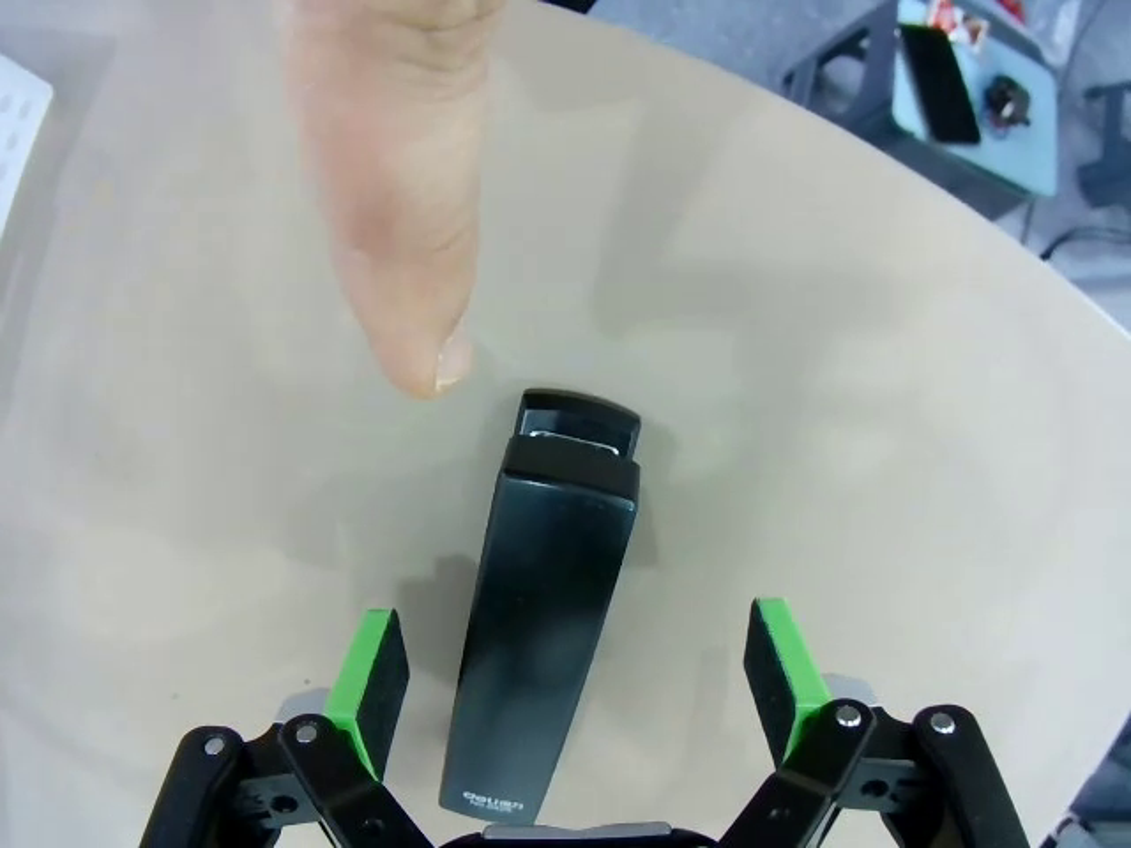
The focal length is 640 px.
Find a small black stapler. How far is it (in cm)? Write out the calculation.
Position in the image: (548, 601)
Endpoints: (475, 591), (603, 626)
Apparent span = √((603 − 475)² + (626 − 591)²) = 133 px
True span ≈ 2.7 cm
Distance = focal length × true span ÷ apparent span = 640 × 2.7 ÷ 133 = 13.0 cm
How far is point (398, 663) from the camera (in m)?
0.14
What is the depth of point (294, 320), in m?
0.17
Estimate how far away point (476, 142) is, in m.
0.16
